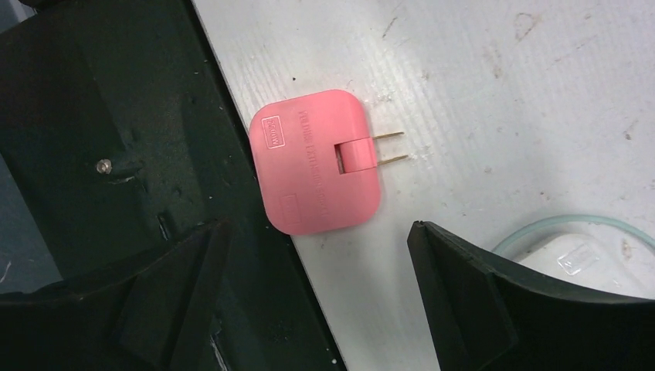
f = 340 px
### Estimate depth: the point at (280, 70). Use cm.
17.2 cm

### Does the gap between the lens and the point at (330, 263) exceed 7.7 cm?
yep

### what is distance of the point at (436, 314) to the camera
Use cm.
11.6 cm

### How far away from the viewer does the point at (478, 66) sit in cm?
16.2 cm

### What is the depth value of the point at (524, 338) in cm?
6.7 cm

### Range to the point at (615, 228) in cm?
16.5 cm

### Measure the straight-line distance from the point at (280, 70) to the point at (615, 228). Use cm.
18.6 cm

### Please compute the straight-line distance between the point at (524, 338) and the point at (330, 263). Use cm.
12.0 cm

